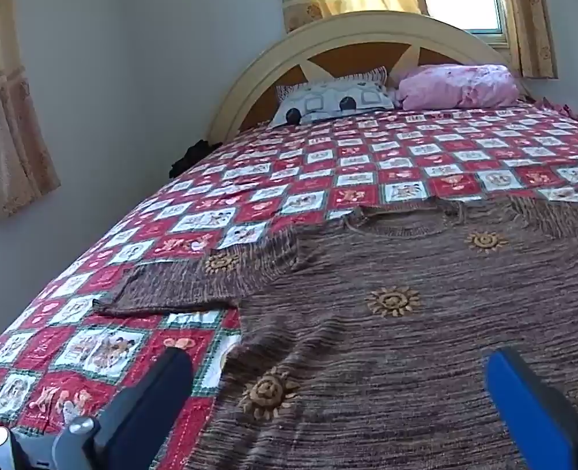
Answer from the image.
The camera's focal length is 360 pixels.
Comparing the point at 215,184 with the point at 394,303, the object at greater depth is the point at 215,184.
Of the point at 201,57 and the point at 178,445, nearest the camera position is the point at 178,445.
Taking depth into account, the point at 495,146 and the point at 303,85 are 124.6cm apart.
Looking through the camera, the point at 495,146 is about 77.9cm away.
